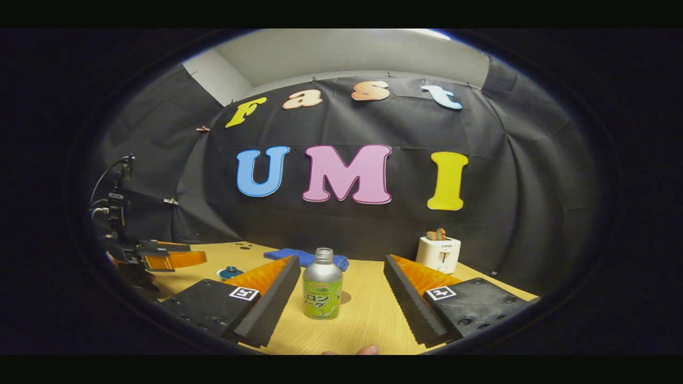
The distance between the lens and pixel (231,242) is 0.765 m.
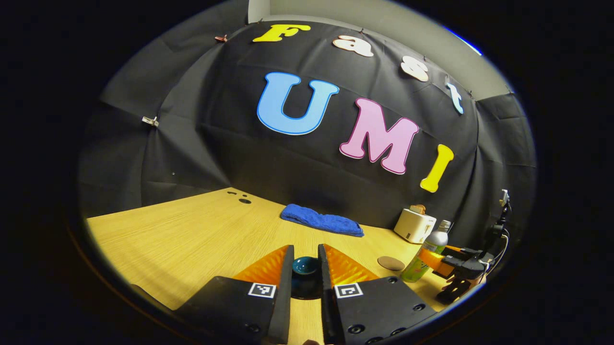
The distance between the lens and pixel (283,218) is 0.582 m.
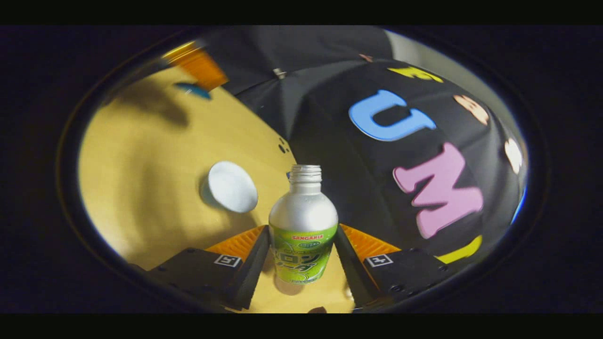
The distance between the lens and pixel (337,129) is 0.566 m.
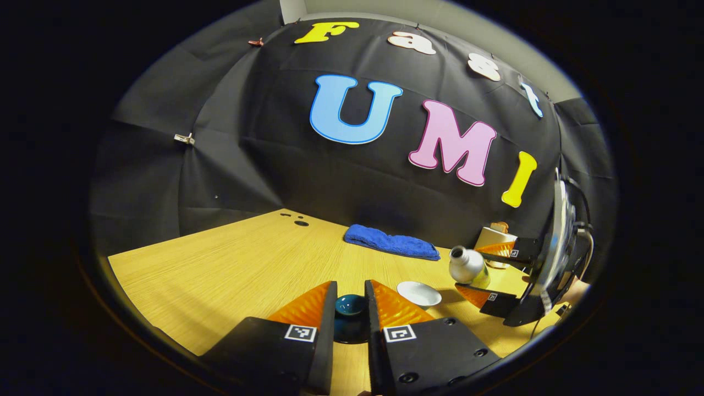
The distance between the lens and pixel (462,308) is 0.252 m.
